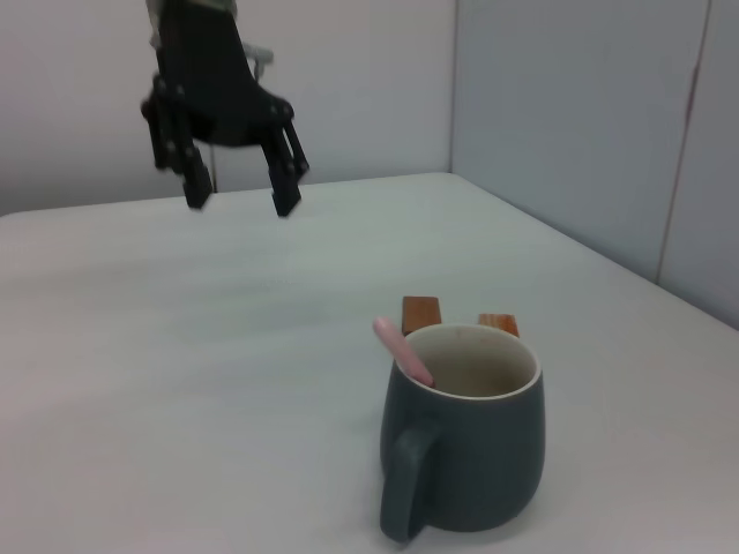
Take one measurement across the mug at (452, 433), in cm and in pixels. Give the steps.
Physical span ≈ 8.8 cm
Edges: (381, 433), (544, 433)
Span in the image = 544 - 381 = 163 px
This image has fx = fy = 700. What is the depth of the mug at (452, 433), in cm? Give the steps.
Distance from the camera = focal length * physical span / span in the image = 700 * 8.8 / 163 = 37.8 cm
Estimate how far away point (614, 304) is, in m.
0.644
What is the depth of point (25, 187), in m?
0.870
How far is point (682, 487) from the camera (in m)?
0.421
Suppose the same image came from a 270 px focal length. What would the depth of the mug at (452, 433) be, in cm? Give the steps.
Distance from the camera = focal length * physical span / span in the image = 270 * 8.8 / 163 = 14.6 cm
